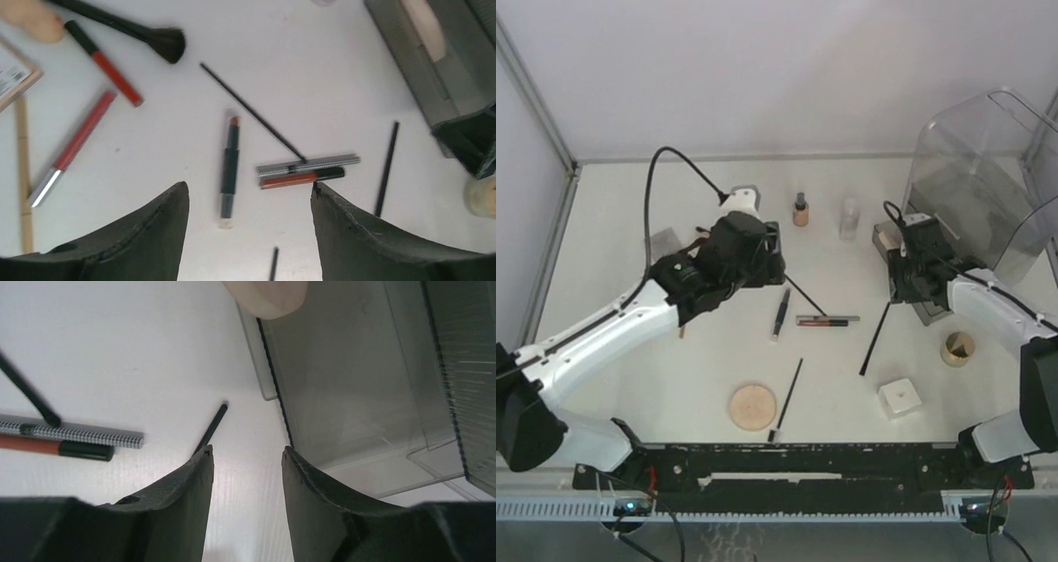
### From where the camera sits, does point x=444, y=274 lie nearer than point x=291, y=231?
yes

### Compute the norm of the vector from the black brush @ x=126, y=29 to the pencil @ x=229, y=169. [millimeters] Answer in a sentence.
I get 179 millimetres.

### Find the depth of point x=184, y=220. [millimeters] Answer in a sentence.
It's about 138 millimetres away.

### Which object has the greater depth, point x=427, y=66 or the black brush @ x=126, y=29? Answer in a sentence.
The farther one is point x=427, y=66.

### Need depth of the pencil @ x=229, y=169 from the camera. [millimeters] Answer in a sentence.
It's 328 millimetres away.

### From where this photo was taken, how far away is point x=437, y=180? [millimeters] Answer in a sentence.
Its depth is about 401 millimetres.

### How far back from the lens is point x=315, y=10? [millimeters] Tell me briefly.
Around 379 millimetres.

### Less than 700 millimetres between the lens and point x=107, y=92?
yes

